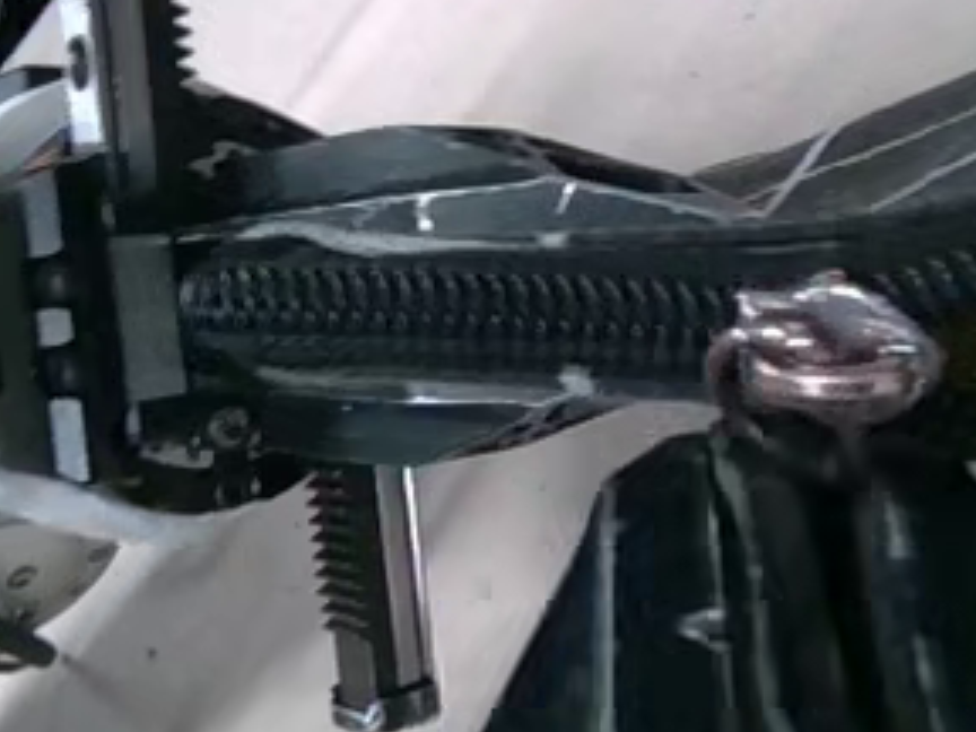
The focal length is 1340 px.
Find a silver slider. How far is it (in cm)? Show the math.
Pixel: (821, 347)
Edges: (722, 331), (939, 370)
Apparent size = sqrt((939 - 722)**2 + (370 - 331)**2) = 220 px
True size ~ 1.3 cm
Distance = focal length * true size / apparent size = 1340 * 1.3 / 220 = 7.9 cm
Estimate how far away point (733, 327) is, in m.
0.081
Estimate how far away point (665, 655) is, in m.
0.065
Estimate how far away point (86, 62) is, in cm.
15.6
